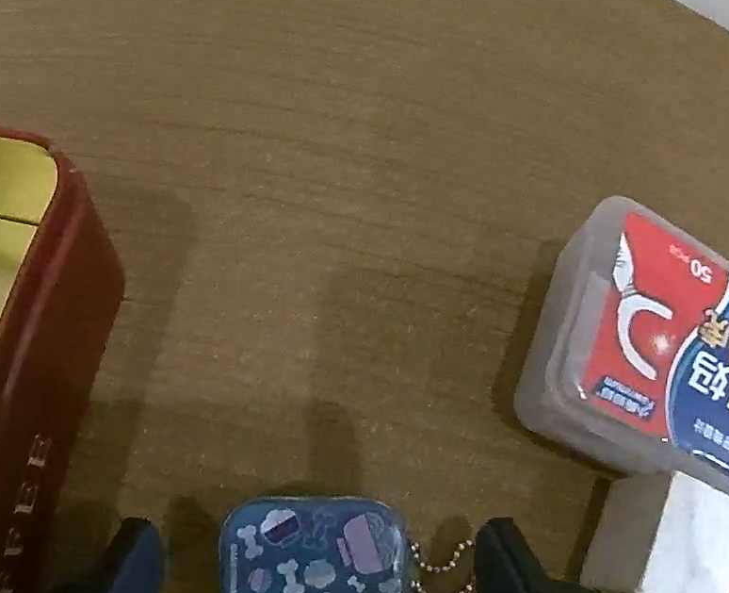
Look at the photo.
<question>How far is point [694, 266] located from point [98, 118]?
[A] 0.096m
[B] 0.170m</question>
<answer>[B]</answer>
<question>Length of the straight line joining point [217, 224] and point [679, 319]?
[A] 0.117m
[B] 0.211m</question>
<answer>[A]</answer>
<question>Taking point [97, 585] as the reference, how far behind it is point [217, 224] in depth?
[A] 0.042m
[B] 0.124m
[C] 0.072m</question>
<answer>[C]</answer>
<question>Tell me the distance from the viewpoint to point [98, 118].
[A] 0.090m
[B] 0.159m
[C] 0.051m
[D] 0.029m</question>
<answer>[B]</answer>
